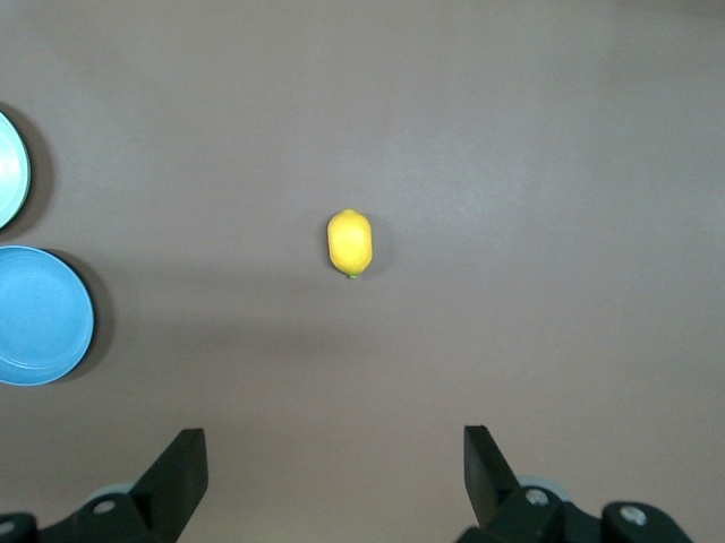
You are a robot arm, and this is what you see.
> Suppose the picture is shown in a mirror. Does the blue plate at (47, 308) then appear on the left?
no
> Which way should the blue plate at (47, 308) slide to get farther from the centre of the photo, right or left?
left
